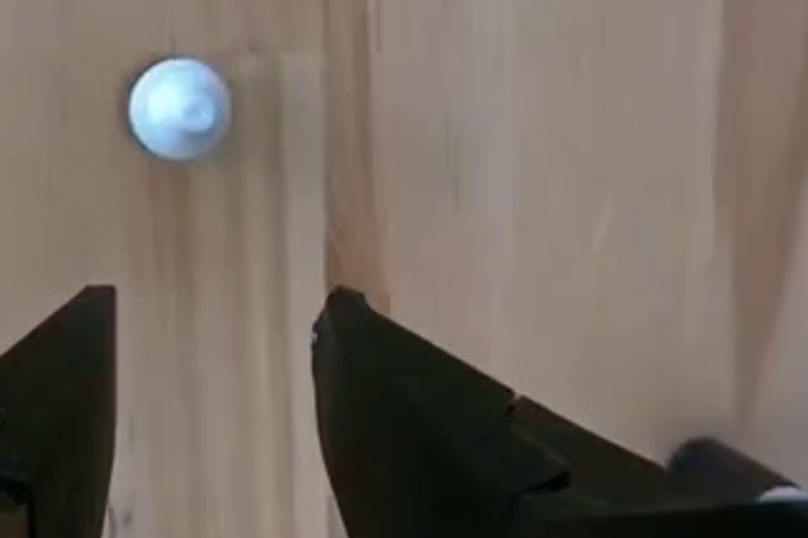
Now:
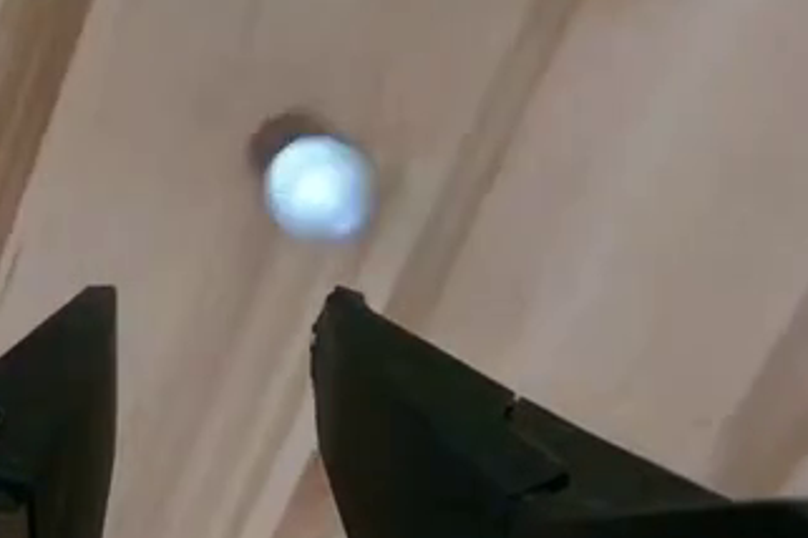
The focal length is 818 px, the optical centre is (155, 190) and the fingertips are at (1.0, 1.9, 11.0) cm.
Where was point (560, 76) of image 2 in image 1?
out of view
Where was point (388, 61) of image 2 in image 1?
out of view
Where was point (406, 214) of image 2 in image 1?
[302, 114]
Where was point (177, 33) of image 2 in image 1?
[1, 29]
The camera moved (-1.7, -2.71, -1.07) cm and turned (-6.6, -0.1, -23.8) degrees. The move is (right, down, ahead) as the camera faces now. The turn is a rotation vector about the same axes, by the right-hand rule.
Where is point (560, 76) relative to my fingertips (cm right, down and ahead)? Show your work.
Match in image 1: out of view, so can't triangulate
Estimated depth ~ 17.9 cm
Right of the camera = (x - centre x) * depth / focal length = (560 - 155) * 17.9 / 818 = 8.9 cm
Down from the camera = (y - centre y) * depth / focal length = (76 - 190) * 17.9 / 818 = -2.5 cm
Offset = (right, down, depth) - fingertips = (8.9, -2.5, 17.9) - (1.0, 1.9, 11.0) = (7.9, -4.4, 6.9) cm
Between the fingers? no
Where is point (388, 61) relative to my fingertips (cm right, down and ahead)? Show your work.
Match in image 1: out of view, so can't triangulate
Estimated depth ~ 17.7 cm
Right of the camera = (x - centre x) * depth / focal length = (388 - 155) * 17.7 / 818 = 5.0 cm
Down from the camera = (y - centre y) * depth / focal length = (61 - 190) * 17.7 / 818 = -2.8 cm
Offset = (right, down, depth) - fingertips = (5.0, -2.8, 17.7) - (1.0, 1.9, 11.0) = (4.0, -4.7, 6.7) cm
Between the fingers? no
